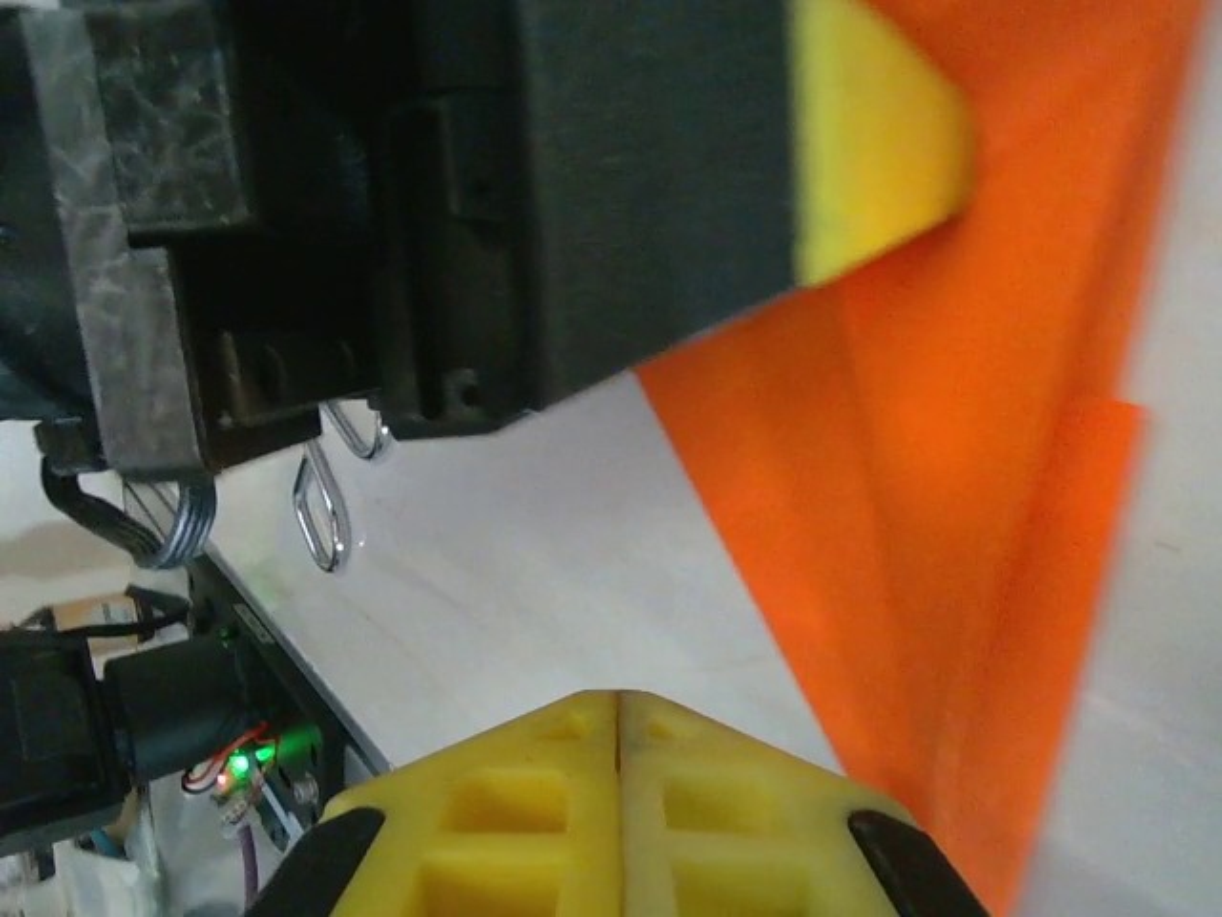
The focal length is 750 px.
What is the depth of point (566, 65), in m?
0.082
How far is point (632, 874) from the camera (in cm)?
5.7
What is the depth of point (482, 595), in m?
0.226
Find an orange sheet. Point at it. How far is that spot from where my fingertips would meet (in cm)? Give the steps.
Where the fingertips would meet: at (618, 727), depth ≈ 9.4 cm
Orange sheet: at (875, 440), depth ≈ 12.6 cm
Ahead = object depth - fingertip depth = 12.6 - 9.4 = 3.2 cm
Right of the fingertips ≈ 4.4 cm
Down from the fingertips ≈ -3.7 cm
Distance = √(ahead² + right² + down²) = √(3.2² + 4.4² + (-3.7)²) = 6.6 cm
